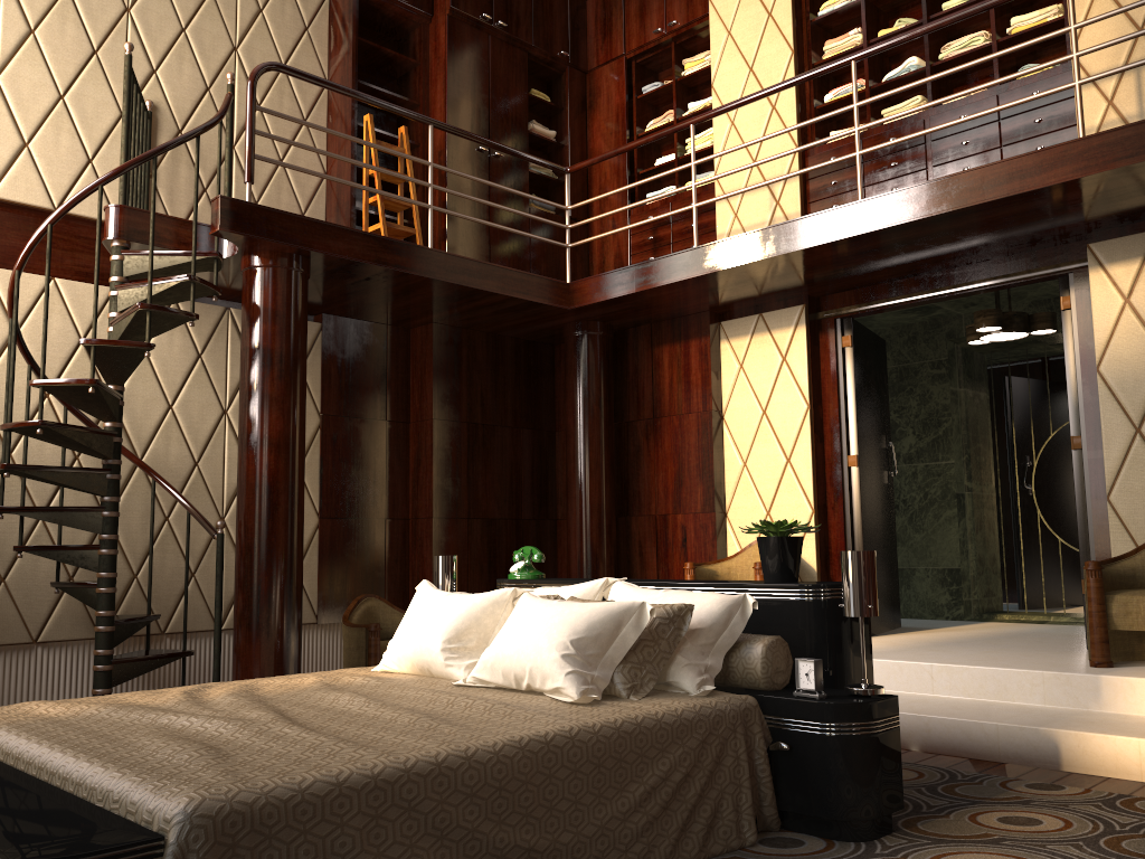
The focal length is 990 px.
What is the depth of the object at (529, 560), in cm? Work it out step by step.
Endpoints: (508, 575), (545, 575)
Actual size: about 14.9 cm
Size in the image = 545 - 508 = 37 px
Depth = focal length * actual size / size in the image = 990 * 14.9 / 37 = 398.7 cm
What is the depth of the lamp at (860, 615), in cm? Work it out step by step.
Endpoints: (858, 550), (865, 696)
Actual size: about 40.5 cm
Size in the image = sqrt((865 - 858)^2 + (696 - 550)^2) = 146 px
Depth = focal length * actual size / size in the image = 990 * 40.5 / 146 = 274.6 cm
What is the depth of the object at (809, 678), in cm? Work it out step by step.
Endpoints: (809, 658), (809, 697)
Actual size: about 10.8 cm
Size in the image = 697 - 658 = 39 px
Depth = focal length * actual size / size in the image = 990 * 10.8 / 39 = 274.2 cm
